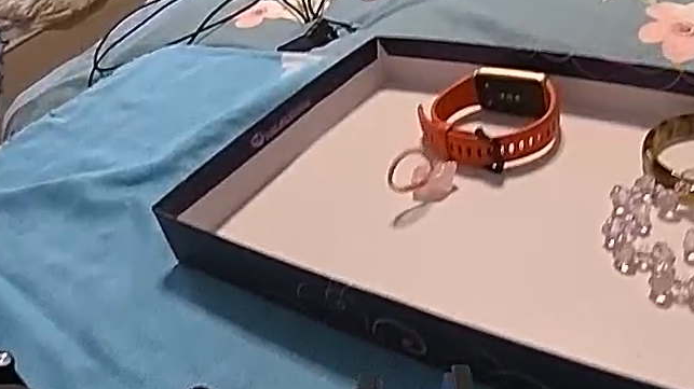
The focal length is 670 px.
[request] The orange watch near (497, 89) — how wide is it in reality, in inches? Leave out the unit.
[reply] 2.7
